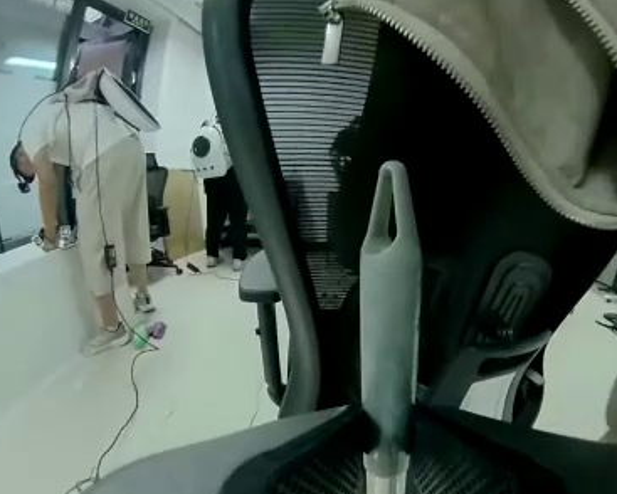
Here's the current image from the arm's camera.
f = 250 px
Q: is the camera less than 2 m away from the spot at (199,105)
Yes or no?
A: no
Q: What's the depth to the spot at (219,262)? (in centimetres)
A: 273.4
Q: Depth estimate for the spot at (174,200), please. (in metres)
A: 2.693
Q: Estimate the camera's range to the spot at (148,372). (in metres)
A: 1.081
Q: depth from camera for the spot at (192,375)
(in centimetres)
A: 106.9
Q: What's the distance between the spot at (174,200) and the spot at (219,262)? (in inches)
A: 32.0
